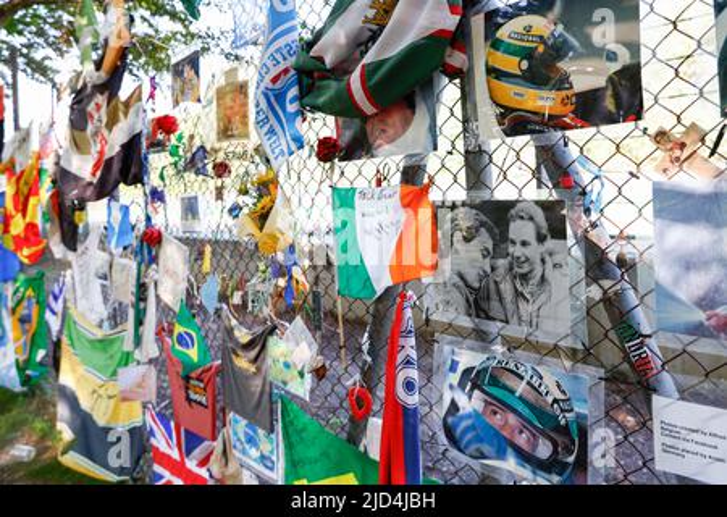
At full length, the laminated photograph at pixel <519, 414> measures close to 36 centimeters.
